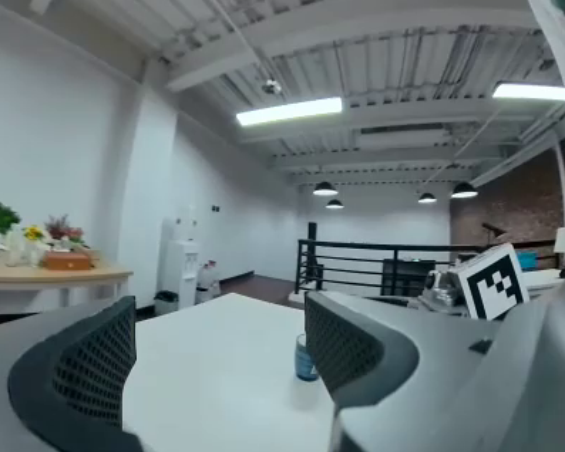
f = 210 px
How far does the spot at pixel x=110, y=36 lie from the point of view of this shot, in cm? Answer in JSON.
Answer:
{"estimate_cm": 120.9}
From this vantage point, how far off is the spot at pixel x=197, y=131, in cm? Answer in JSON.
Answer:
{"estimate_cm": 301.7}
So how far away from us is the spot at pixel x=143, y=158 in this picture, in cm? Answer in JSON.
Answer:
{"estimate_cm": 186.6}
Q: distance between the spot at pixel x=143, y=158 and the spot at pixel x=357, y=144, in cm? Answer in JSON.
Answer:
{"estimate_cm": 381.2}
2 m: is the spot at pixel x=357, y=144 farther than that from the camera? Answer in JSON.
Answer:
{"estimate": true}
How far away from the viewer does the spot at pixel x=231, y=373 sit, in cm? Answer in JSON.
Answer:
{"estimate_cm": 47.1}
